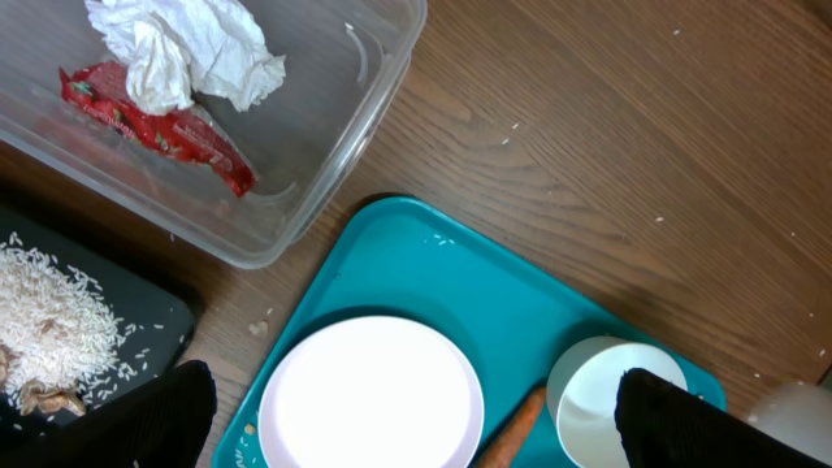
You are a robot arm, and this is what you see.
If I'm the end effector, what's the offset to the tissue at column 186, row 43 from my fingertips? I need it in mm.
=> left by 148, up by 64, forward by 224
How much should the hand move in the plane at right angles to the fingers to point right at the red wrapper at column 174, row 134? I need it in mm.
=> left by 163, up by 9
would 100 mm of forward travel leave the gripper short of the tray at column 414, row 268
=> Yep.
What's the depth to the red wrapper at column 174, row 134? I need it in mm. Digits only.
=> 282
